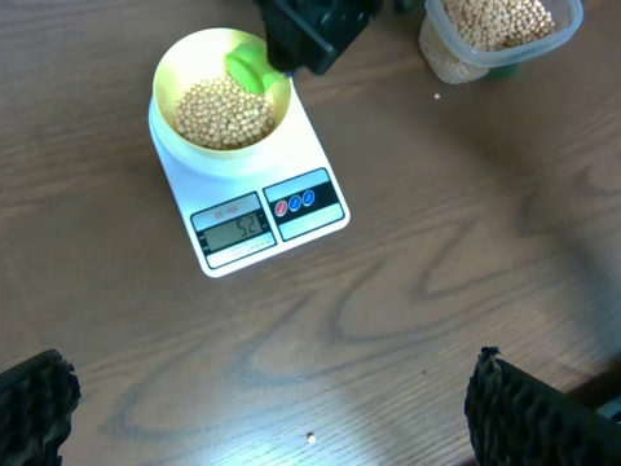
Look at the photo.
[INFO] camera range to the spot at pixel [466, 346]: 418 millimetres
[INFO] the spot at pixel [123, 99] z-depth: 419 millimetres
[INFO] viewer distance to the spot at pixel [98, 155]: 399 millimetres
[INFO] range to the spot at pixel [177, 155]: 355 millimetres
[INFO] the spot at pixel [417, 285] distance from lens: 425 millimetres
